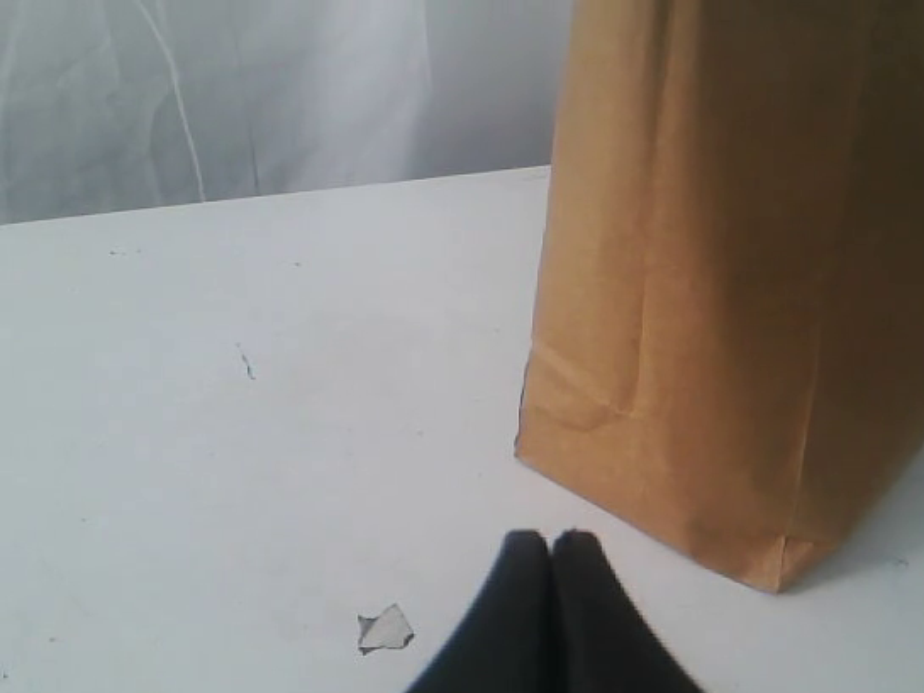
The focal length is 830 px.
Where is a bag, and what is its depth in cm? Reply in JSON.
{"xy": [780, 255], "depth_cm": 26.6}
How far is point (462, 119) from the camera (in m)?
0.764
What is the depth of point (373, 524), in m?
0.363
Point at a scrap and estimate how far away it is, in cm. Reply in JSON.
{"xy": [385, 627], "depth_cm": 31.5}
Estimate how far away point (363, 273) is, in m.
0.575
